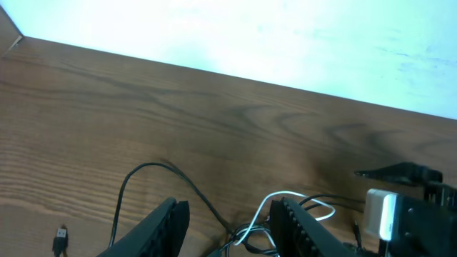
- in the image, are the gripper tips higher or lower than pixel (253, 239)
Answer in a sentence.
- The gripper tips are higher in the image.
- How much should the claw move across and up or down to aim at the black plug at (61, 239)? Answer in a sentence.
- To line the gripper up with the black plug at (61, 239), it should move 24.6 cm left and 21.9 cm down.
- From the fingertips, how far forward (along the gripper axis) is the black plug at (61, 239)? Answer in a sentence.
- Looking down the gripper's axis, the fingertips are behind the black plug at (61, 239) by 15.7 cm.
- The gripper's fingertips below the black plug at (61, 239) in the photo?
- No.
